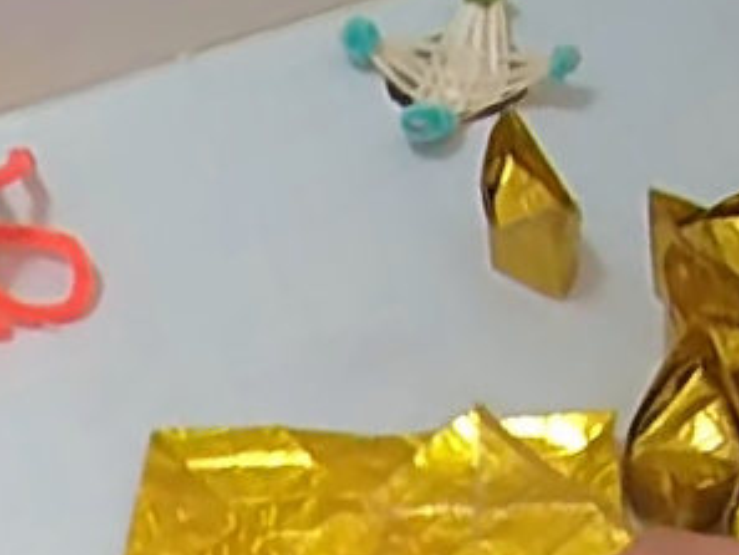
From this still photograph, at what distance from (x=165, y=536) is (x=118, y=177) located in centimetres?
18.4

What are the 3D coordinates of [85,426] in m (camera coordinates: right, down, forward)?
(-0.094, 0.049, 0.484)

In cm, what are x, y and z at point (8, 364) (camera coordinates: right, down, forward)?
(-12.4, 3.0, 50.5)

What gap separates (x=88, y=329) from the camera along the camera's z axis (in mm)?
518

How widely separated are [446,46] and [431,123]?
0.252ft

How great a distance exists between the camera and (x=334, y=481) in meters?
0.46

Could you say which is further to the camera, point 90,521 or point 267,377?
point 267,377

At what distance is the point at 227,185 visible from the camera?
1.891 feet

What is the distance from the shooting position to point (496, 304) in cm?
51.7

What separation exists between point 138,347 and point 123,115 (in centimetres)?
12.7

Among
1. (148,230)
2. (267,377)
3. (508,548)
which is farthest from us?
(148,230)

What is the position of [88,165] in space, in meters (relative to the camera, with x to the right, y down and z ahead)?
(-0.111, -0.044, 0.584)

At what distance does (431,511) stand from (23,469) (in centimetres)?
13.5

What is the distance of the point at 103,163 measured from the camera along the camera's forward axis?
585mm

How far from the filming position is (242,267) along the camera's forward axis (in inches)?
21.54

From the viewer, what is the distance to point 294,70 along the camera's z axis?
61.2 centimetres

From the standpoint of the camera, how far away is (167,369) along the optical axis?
50.5 cm

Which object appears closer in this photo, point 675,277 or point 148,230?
point 675,277

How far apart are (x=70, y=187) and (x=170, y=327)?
3.37 inches

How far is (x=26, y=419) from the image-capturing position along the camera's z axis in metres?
0.49

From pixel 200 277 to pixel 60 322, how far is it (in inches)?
2.19

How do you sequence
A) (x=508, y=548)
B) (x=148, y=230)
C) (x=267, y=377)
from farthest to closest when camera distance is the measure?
(x=148, y=230), (x=267, y=377), (x=508, y=548)

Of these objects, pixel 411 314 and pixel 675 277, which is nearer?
pixel 675 277
